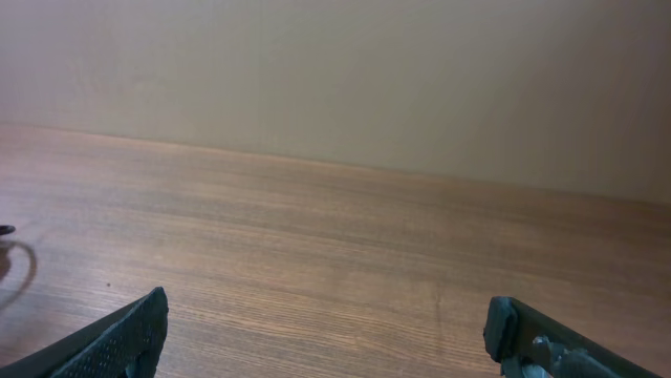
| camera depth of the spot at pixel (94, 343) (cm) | 6.7 |
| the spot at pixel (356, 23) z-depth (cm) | 53.6 |
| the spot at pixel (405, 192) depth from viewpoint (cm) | 55.4 |
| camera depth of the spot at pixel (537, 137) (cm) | 57.8 |
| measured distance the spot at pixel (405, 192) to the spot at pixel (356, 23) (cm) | 28.0 |
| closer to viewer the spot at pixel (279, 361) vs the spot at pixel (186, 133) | spot at pixel (279, 361) |
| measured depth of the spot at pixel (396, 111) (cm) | 58.9 |
